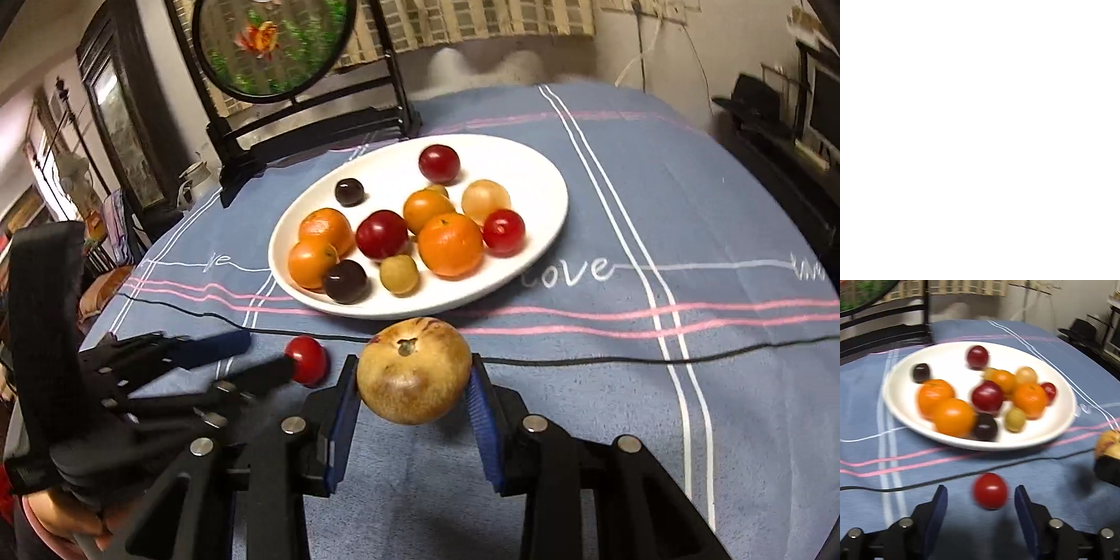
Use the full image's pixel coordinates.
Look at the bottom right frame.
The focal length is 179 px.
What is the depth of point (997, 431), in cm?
16.8
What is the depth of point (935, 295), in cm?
66.1
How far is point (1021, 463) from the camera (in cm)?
17.0
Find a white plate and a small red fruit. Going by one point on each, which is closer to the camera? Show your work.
White plate: at (1055, 430), depth: about 16.2 cm
Small red fruit: at (990, 491), depth: about 13.1 cm
Comparison: 13.1 < 16.2
Answer: small red fruit
